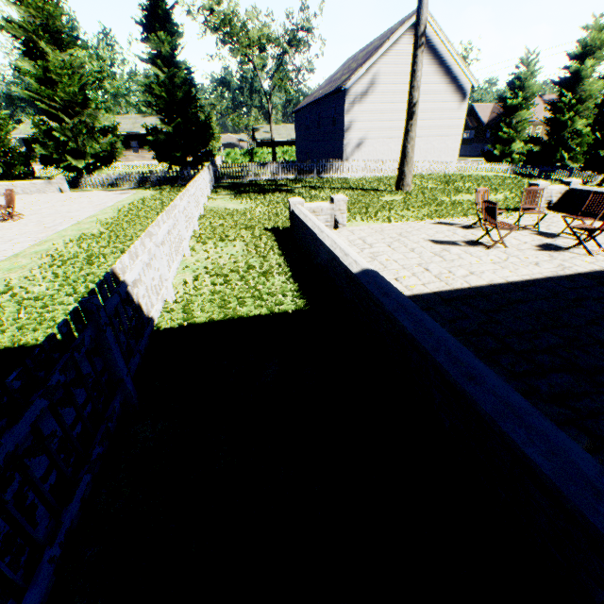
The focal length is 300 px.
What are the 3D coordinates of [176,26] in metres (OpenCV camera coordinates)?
(-8.64, -19.02, 20.88)

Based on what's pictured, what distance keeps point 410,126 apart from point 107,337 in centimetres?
1633

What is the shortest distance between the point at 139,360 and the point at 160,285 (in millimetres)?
1896

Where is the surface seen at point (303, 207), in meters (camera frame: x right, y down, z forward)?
(0.04, -2.85, 9.09)

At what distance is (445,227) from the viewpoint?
9.39 metres

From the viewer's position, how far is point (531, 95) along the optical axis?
28859 millimetres

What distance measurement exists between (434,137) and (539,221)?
781 inches

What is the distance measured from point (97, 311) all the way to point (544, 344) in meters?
5.29

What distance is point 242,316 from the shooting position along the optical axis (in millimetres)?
5035

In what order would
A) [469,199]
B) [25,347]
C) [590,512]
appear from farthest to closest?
[469,199] → [25,347] → [590,512]

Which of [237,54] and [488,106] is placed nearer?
[237,54]

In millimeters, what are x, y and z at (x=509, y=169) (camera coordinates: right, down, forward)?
(16838, -10778, 24547)

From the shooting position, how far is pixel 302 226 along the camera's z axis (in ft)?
25.8

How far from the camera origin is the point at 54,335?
7.36ft

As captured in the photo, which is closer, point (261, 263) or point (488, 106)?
point (261, 263)

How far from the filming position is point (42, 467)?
6.44 feet

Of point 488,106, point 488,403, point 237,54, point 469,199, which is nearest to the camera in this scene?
point 488,403

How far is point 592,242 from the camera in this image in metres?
7.73

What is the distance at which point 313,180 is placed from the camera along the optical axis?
21.6 m

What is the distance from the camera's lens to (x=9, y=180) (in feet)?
76.3

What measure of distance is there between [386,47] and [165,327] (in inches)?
994

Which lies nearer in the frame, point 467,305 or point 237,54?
point 467,305

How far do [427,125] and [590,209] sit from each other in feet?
66.1
